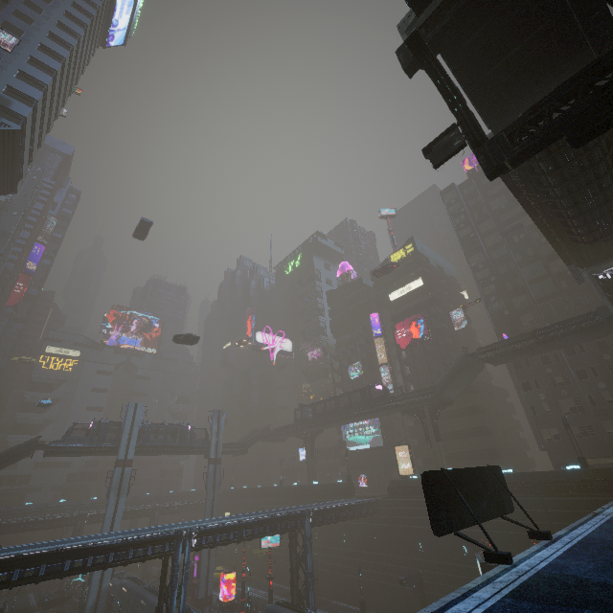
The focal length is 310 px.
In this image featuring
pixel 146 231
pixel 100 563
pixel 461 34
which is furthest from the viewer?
pixel 146 231

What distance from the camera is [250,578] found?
182ft

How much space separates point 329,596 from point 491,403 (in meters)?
37.5

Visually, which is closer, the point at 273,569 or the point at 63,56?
the point at 63,56

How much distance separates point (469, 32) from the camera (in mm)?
13859

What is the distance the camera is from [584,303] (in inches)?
1563

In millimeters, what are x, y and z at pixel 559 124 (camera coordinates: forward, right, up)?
(10367, 8569, 6172)

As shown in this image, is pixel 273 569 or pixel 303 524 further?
pixel 273 569

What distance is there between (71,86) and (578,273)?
2577 inches

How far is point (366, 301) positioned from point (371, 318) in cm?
419

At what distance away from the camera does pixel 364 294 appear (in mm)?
69125

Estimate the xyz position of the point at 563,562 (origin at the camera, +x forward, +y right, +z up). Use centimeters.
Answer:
(995, 834, -831)

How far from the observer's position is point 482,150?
1241cm

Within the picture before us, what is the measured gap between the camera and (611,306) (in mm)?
28359

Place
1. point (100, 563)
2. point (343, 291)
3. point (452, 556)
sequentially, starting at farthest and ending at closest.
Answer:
point (343, 291) > point (452, 556) > point (100, 563)

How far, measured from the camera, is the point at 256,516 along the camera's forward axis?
30.0 metres

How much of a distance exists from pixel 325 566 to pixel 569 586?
48626 mm

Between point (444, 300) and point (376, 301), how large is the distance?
43.7 ft

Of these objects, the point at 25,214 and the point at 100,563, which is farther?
the point at 25,214

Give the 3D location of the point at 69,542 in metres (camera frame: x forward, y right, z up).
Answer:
(22.33, -17.27, -17.20)

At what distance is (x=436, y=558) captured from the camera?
34.7 meters

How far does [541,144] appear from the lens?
11.0 m

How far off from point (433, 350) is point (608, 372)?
73.0 ft
